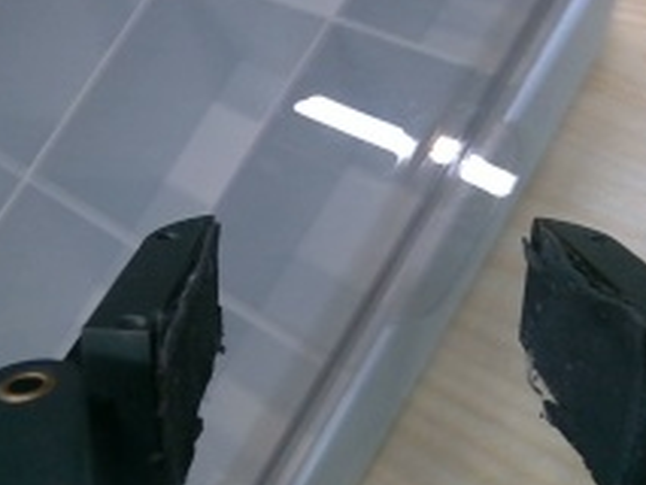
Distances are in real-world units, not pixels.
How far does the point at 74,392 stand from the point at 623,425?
6.1cm

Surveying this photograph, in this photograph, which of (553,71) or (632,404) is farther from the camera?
(553,71)

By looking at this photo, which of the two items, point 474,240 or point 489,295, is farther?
point 489,295

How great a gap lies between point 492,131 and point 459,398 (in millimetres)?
93

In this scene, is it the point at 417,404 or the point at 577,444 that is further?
the point at 417,404

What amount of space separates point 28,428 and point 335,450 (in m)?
0.08

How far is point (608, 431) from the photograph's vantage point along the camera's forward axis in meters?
0.08

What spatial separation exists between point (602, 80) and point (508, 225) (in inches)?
2.24

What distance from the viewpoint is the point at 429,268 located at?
12.9 cm

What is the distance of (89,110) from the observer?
7.55 inches

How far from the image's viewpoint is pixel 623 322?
0.08 meters

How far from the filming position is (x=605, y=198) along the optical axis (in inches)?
7.81

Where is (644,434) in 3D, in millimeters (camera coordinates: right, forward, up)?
(36, 74, -21)

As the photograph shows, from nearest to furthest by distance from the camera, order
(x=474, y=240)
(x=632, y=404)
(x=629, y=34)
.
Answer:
(x=632, y=404) < (x=474, y=240) < (x=629, y=34)

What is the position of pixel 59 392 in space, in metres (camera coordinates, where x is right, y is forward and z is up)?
(-0.026, 0.066, -0.015)

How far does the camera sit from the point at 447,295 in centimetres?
16.8

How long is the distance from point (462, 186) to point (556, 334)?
0.145ft

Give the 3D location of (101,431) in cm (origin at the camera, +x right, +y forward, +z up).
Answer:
(-2.4, 7.3, -2.1)

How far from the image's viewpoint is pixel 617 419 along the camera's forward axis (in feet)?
0.26

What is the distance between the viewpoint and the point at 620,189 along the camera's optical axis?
19.8cm

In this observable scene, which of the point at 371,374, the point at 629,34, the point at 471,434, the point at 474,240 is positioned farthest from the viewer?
the point at 629,34

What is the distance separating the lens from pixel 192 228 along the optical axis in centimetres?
9.1

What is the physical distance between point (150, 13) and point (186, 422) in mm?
152
